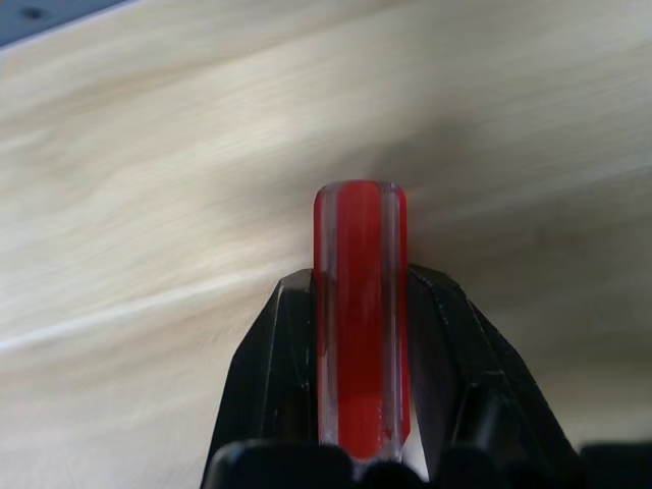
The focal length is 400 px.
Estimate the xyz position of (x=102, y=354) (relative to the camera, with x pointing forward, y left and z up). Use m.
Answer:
(0.135, 0.075, -0.036)

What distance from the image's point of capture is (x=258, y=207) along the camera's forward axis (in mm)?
128

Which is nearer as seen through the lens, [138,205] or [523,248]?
[523,248]

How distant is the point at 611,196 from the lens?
0.110 m

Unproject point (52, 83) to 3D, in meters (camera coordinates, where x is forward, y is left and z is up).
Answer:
(0.144, 0.099, 0.059)

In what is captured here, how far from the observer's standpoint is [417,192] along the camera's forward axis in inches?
4.65

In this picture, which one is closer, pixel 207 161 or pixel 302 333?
pixel 302 333

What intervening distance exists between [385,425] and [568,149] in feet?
0.296

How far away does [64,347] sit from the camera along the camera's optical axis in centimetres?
13.8

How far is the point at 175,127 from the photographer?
0.442 ft

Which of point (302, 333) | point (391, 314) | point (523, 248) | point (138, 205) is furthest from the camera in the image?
point (138, 205)

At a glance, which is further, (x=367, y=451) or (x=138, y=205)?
(x=138, y=205)

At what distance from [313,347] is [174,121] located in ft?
0.329

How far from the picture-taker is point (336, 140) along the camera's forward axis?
12.4 cm

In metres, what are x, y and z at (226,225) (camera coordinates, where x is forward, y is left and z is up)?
(0.129, 0.032, 0.007)

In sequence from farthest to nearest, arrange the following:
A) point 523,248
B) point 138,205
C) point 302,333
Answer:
point 138,205 → point 523,248 → point 302,333

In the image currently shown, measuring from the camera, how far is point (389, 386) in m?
0.092

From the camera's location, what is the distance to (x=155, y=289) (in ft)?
0.435

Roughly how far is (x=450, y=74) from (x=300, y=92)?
46 mm

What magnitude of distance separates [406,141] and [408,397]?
0.072m

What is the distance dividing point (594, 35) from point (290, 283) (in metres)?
0.111

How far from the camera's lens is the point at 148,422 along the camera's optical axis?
0.132m
